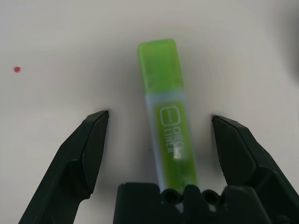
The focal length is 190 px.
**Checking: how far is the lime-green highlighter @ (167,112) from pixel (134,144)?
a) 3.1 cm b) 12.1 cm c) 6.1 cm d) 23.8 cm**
a

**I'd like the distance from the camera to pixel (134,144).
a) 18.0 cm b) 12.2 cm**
b

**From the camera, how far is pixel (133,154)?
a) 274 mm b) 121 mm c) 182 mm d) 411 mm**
b

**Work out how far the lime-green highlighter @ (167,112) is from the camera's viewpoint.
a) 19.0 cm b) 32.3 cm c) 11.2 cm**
c

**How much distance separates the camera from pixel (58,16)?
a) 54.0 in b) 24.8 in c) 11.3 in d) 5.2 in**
d

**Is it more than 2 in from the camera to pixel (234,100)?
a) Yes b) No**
a

